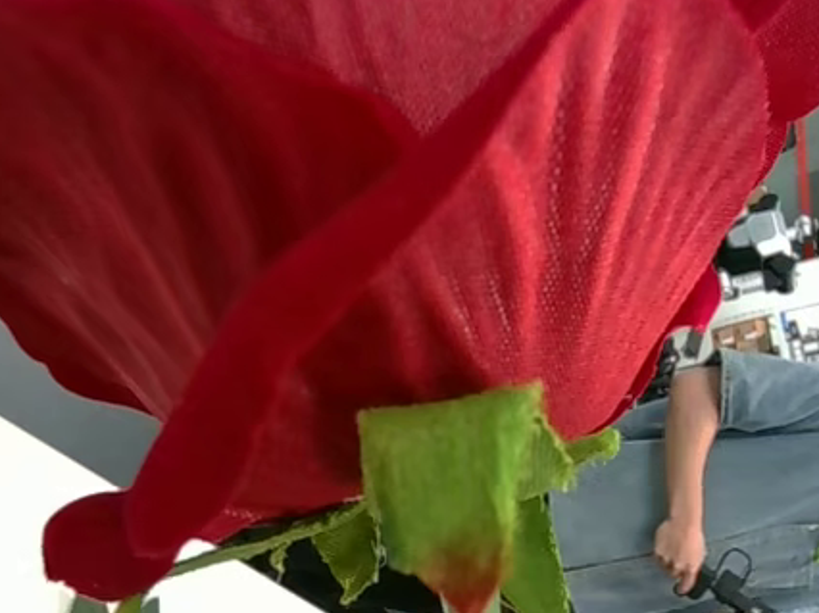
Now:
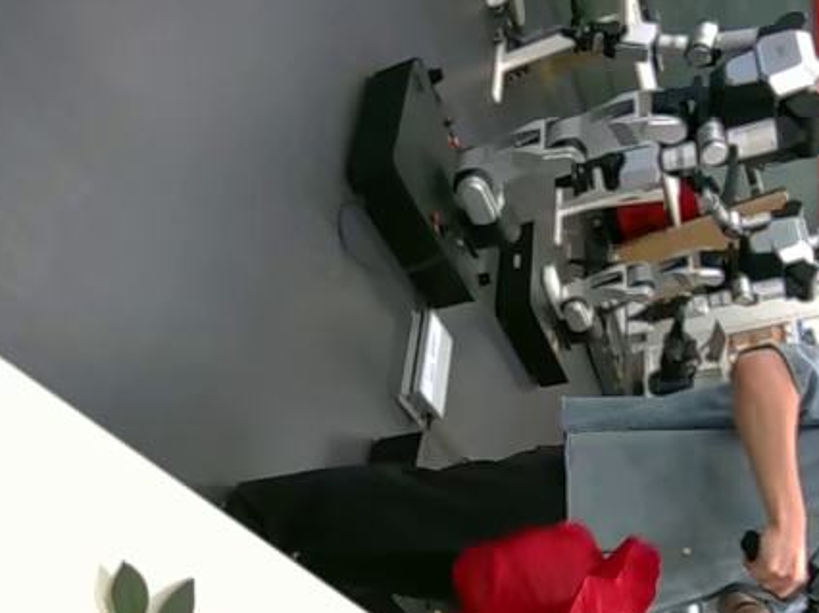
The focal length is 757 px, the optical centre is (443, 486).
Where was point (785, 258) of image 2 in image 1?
[763, 251]
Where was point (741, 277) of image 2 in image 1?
[721, 271]
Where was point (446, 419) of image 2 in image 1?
hidden
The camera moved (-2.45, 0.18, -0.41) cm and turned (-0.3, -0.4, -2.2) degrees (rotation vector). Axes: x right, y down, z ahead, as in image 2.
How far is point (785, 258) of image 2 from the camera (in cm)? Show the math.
Same point in image 1: (763, 251)
Lens distortion: small
Corrected for the turn = (763, 251) rotated by (0.3, 0.4, 2.2) degrees = (779, 259)
Parallax in x = 779 - 785 = -6 px, too small to triangulate
Estimated depth ≈ 339.0 cm
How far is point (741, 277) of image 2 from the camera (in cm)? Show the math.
Same point in image 1: (721, 271)
Lens distortion: small
Corrected for the turn = (721, 271) rotated by (0.3, 0.4, 2.2) degrees = (736, 277)
Parallax in x = 736 - 741 = -5 px, too small to triangulate
Estimated depth ≈ 350.7 cm
